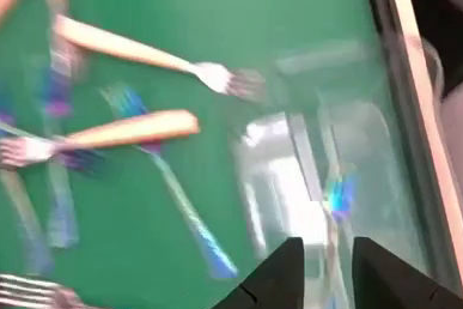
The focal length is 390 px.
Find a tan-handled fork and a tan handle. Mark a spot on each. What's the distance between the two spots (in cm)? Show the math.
Tan-handled fork: at (163, 125), depth ≈ 36.6 cm
Tan handle: at (99, 41), depth ≈ 38.1 cm
Difference across the image ≈ 11.0 cm
Depth difference = 38.1 − 36.6 = 1.5 cm
Total distance = √(difference across the image² + depth difference²) = √(11.0² + 1.5²) = 11.1 cm
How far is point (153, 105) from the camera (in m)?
0.38
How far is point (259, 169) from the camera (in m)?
0.38
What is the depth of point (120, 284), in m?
0.36
